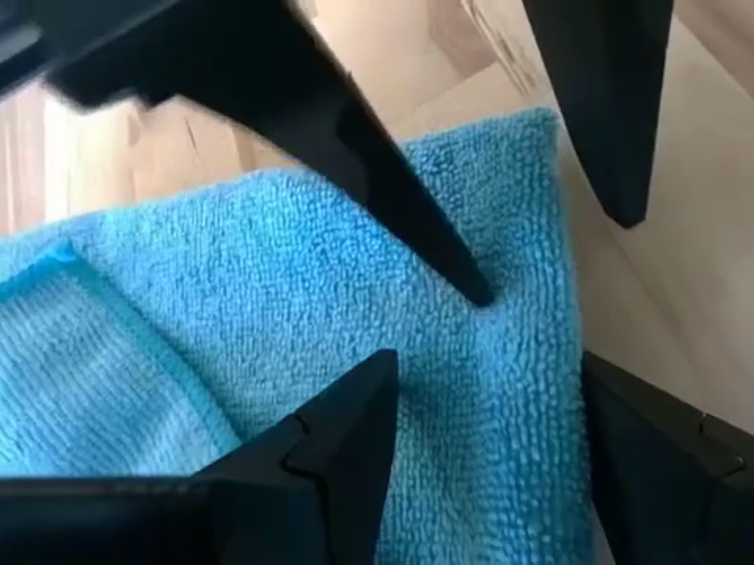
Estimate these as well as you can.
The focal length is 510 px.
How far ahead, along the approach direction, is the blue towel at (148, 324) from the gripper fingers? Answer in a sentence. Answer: The forward distance from the fingertips along the tool axis to the blue towel at (148, 324) is 3.3 cm.
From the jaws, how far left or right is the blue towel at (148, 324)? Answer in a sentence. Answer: The horizontal offset in the image from the tool tip to the blue towel at (148, 324) is 9.3 cm left.
